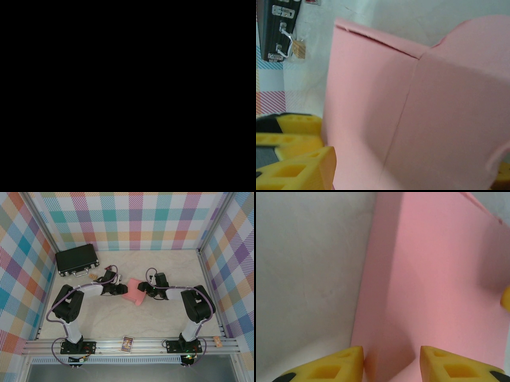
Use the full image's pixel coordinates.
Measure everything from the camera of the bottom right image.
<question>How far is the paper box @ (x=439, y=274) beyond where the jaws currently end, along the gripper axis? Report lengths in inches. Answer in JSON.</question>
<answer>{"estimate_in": 1.3}</answer>
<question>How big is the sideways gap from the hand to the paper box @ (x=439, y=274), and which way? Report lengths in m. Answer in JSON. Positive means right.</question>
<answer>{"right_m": 0.031}</answer>
